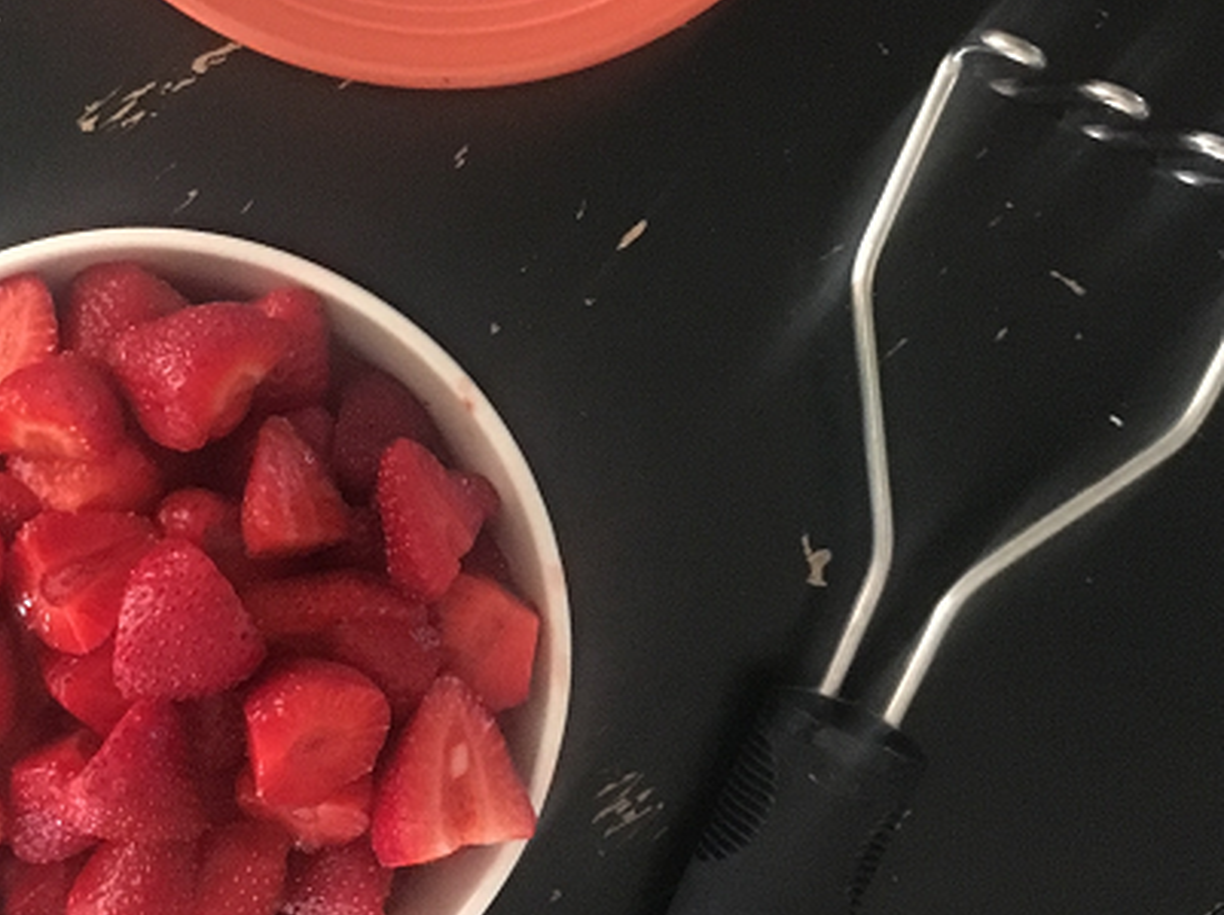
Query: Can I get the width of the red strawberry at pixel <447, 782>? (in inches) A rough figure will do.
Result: 1in.
